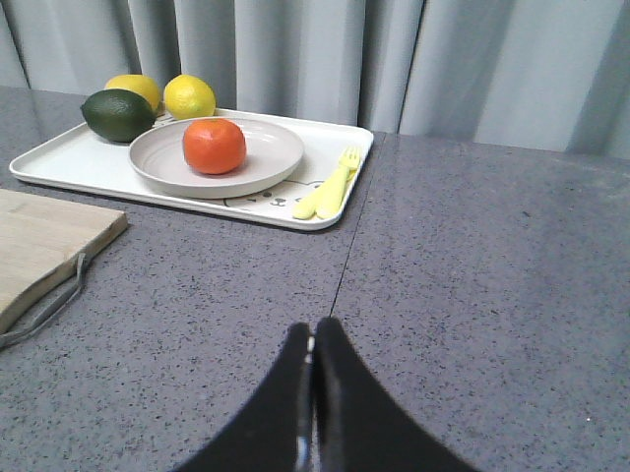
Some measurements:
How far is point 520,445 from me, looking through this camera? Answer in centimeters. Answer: 28.1 centimeters
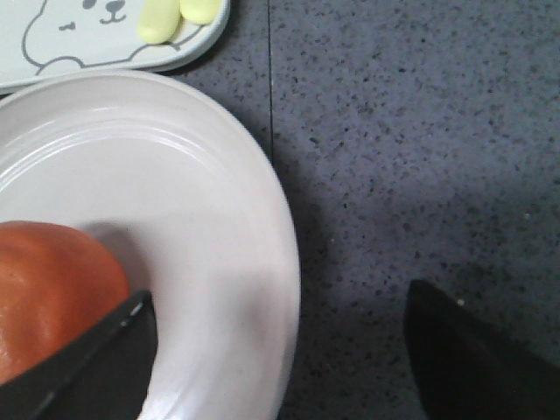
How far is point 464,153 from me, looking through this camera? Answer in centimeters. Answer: 17.0 centimeters
